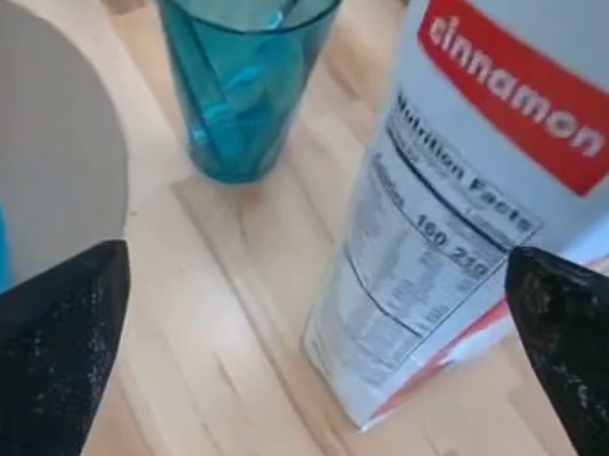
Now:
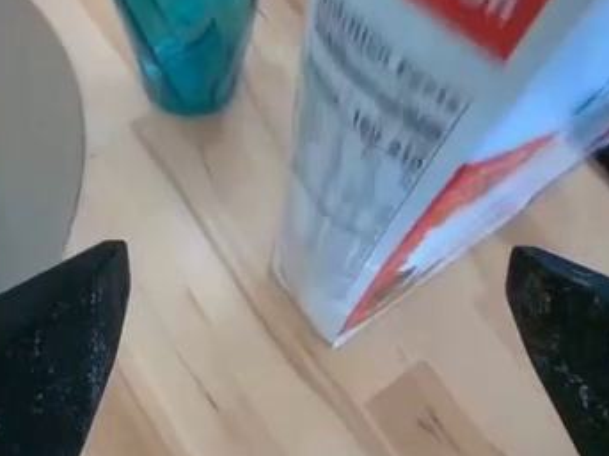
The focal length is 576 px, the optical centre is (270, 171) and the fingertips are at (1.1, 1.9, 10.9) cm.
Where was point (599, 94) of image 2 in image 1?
out of view
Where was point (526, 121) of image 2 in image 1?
[595, 245]
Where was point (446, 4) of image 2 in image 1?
[529, 136]
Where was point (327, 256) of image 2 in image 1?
[370, 343]
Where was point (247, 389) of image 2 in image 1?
out of view
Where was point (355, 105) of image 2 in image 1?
[422, 210]
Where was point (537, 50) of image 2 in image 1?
out of view
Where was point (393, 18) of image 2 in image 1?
[472, 140]
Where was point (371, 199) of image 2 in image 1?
[427, 298]
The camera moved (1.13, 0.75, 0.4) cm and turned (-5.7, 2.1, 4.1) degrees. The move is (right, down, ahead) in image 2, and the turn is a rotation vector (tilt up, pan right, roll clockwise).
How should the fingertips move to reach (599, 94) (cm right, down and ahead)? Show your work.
Match in image 1: out of view, so can't triangulate
Estimated depth ≈ 13.8 cm
Right of the camera = (x - centre x) * depth / focal length = (599 - 270) * 13.8 / 576 = 7.9 cm
Down from the camera = (y - centre y) * depth / focal length = (94 - 171) * 13.8 / 576 = -1.8 cm
Offset = (right, down, depth) - fingertips = (7.9, -1.8, 13.8) - (1.1, 1.9, 10.9) = (6.8, -3.7, 2.9) cm
Between the fingers? no
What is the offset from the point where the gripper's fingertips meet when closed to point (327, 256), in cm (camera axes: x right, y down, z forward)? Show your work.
Match in image 1: (370, 343)
Lens distortion: small
Corrected for the turn = (370, 343) rotated by (5.7, -2.1, -4.1) degrees = (356, 275)
Disparity in x = 356 - 327 = 29 px
Pixels from centre = 356 - 270 = 86 px
Depth = (focal length * move right - pixels from centre * move ahead) / disparity = (576 * 1.13 - 86 * 0.4) / 29 = (650.88 - 34.4) / 29 = 616.48 / 29 = 21.3 cm
Right of the camera = (x - centre x) * depth / focal length = (327 - 270) * 21.3 / 576 = 2.1 cm
Down from the camera = (y - centre y) * depth / focal length = (256 - 171) * 21.3 / 576 = 3.1 cm
Offset = (right, down, depth) - fingertips = (2.1, 3.1, 21.3) - (1.1, 1.9, 10.9) = (1.0, 1.2, 10.4) cm
Between the fingers? no
